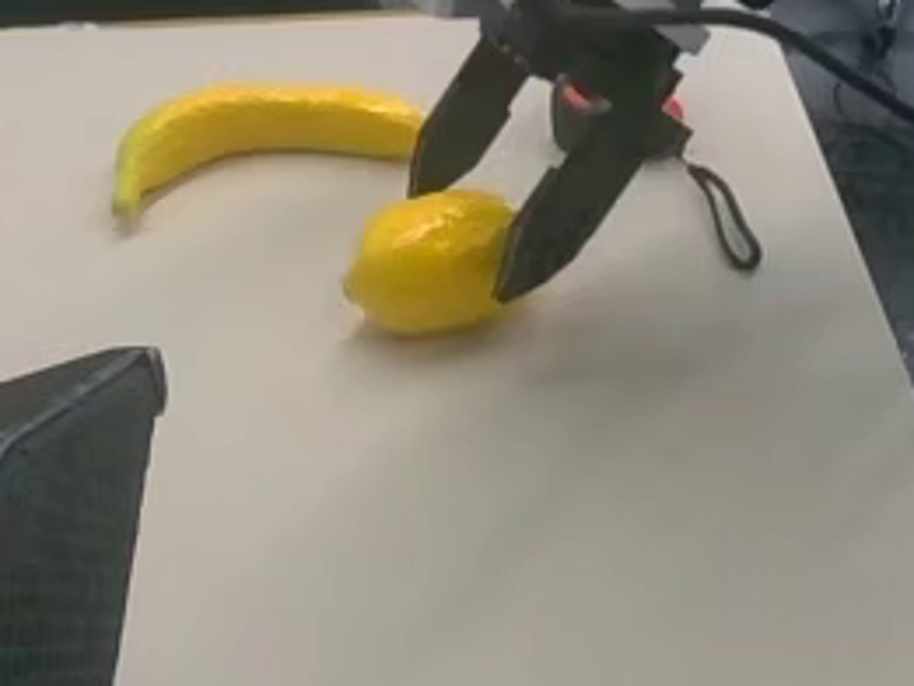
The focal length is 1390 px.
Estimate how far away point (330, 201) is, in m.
0.616
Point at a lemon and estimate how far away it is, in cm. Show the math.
Position in the image: (425, 264)
Opposite edges: (419, 333), (435, 194)
Span in the image = sqrt((435 - 419)^2 + (333 - 194)^2) = 140 px
Physical span ≈ 5.0 cm
Distance = focal length * physical span / span in the image = 1390 * 5.0 / 140 = 49.6 cm
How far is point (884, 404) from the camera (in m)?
0.468
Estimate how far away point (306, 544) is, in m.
0.427
